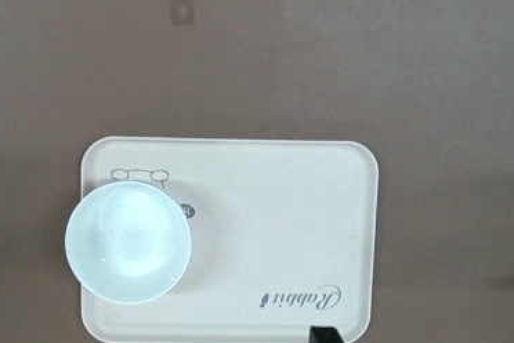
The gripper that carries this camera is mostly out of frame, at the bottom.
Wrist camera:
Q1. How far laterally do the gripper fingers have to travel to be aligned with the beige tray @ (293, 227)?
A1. In the left-right direction, the beige tray @ (293, 227) is displaced from the claw by 0.12 metres to the right.

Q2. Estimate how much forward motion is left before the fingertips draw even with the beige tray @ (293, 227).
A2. Counting only the direction the gripper points, the beige tray @ (293, 227) is ahead of the jaw tips by 0.40 metres.

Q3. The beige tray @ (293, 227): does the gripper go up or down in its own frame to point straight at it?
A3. To aim directly at the beige tray @ (293, 227), the end effector must shift, in its own frame, down.

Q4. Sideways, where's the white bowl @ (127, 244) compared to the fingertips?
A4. Lining my fingers up with the white bowl @ (127, 244) takes a sideways move of 0.05 metres to the left.

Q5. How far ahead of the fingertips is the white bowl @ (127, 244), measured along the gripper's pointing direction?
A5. The gripper's remaining advance to be level with the white bowl @ (127, 244) is 0.38 metres.

